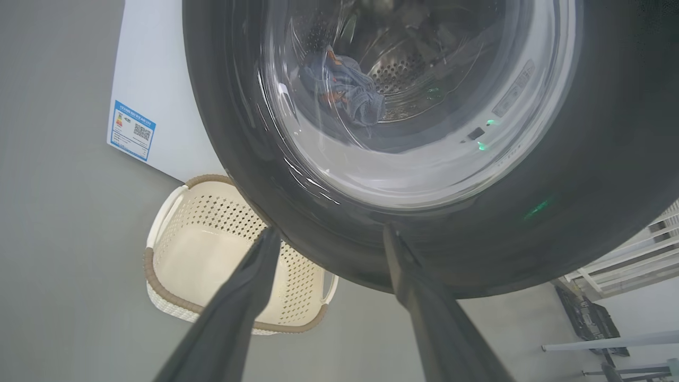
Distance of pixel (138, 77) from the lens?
13.4 in

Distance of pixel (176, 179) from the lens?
19.7 in

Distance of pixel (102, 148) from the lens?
17.3 in

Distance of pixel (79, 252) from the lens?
13.7 in

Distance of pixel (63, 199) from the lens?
14.4 in

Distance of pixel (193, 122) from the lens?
15.1 in

